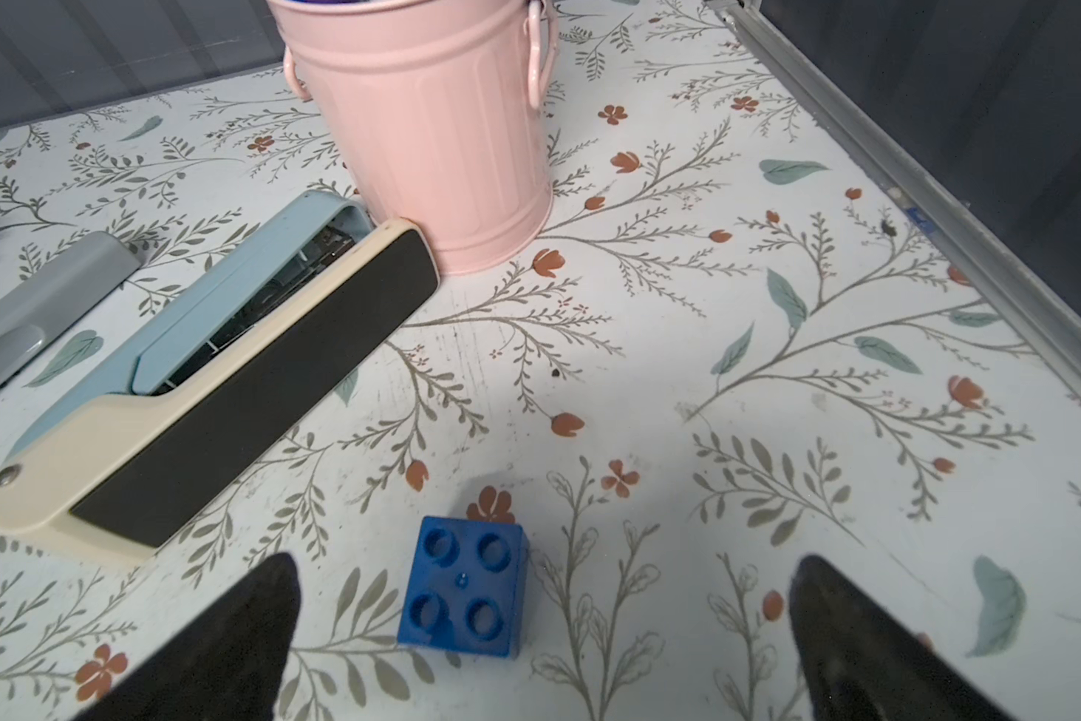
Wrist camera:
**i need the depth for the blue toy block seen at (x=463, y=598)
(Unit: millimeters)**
About 138 millimeters.

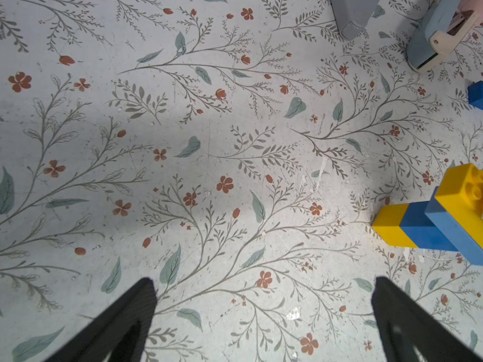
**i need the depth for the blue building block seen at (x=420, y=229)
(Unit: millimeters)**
About 218 millimeters.

